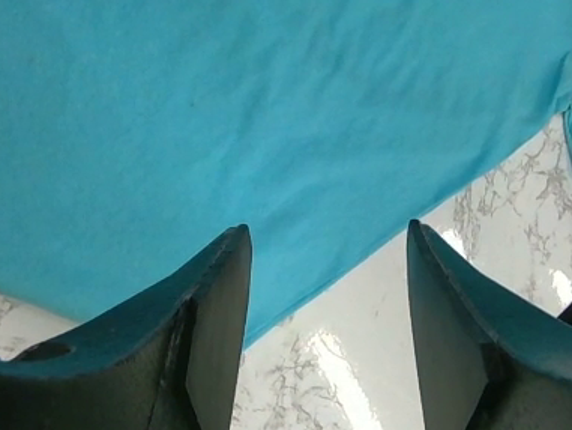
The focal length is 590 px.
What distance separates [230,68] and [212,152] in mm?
43

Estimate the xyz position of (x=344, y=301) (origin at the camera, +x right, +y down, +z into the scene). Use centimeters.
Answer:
(3.6, 5.2, 36.7)

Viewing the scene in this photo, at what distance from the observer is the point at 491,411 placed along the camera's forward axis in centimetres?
7.1

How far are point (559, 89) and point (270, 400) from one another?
286 mm

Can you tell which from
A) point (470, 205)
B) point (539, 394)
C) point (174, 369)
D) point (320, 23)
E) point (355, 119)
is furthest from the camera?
point (470, 205)

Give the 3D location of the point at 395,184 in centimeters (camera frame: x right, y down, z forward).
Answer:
(6.8, -1.9, 35.9)

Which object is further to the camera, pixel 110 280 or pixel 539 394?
pixel 110 280

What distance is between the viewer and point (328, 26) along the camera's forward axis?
12.16 inches

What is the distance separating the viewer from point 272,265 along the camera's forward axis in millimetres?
335

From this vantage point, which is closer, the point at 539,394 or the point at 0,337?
the point at 539,394

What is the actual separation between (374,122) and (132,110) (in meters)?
0.138

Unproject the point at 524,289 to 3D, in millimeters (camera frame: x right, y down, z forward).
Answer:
(184, 57, 446)

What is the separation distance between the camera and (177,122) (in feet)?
0.945

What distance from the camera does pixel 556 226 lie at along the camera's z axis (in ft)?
1.461

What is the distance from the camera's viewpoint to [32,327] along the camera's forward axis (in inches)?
11.22

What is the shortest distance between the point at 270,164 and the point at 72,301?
11.7 cm

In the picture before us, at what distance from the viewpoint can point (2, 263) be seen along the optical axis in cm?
27.0

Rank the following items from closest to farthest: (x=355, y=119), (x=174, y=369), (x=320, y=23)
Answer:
(x=174, y=369), (x=320, y=23), (x=355, y=119)

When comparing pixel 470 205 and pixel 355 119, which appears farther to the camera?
pixel 470 205

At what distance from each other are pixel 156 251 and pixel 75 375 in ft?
0.825

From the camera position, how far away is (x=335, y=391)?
0.383 m

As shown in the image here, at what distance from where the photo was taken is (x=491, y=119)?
0.379 metres

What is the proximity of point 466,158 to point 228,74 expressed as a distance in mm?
173
